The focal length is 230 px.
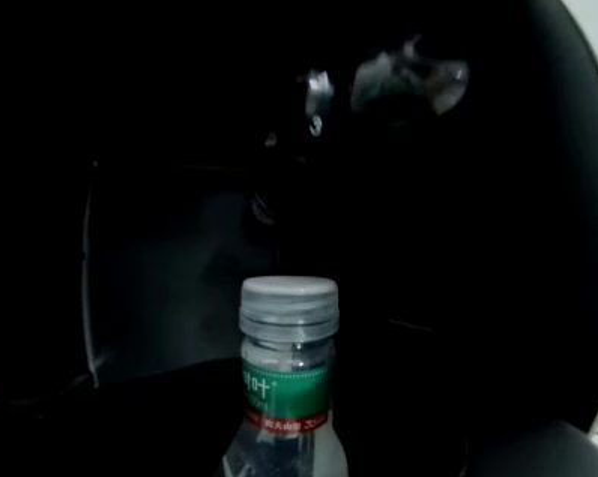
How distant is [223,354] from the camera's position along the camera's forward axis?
0.268m

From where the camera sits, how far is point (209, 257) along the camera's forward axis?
0.894ft

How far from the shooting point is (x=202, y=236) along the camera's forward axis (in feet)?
0.890

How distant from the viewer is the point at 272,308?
84mm

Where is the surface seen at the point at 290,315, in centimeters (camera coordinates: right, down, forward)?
(-0.3, 2.9, 8.3)

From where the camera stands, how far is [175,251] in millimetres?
261

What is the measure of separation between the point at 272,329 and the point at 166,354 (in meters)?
0.259

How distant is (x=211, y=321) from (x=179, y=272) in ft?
0.248

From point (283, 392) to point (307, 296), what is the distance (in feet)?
0.133

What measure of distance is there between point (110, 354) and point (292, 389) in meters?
0.305

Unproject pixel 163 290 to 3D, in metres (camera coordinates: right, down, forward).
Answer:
(-0.172, 0.064, 0.254)

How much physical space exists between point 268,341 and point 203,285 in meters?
0.216

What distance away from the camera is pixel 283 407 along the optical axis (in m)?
0.076

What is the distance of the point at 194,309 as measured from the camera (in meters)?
0.263

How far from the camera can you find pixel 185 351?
0.255m

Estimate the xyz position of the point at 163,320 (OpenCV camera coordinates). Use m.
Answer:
(-0.174, 0.103, 0.251)

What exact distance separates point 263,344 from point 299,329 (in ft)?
0.052

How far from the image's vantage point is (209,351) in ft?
0.866
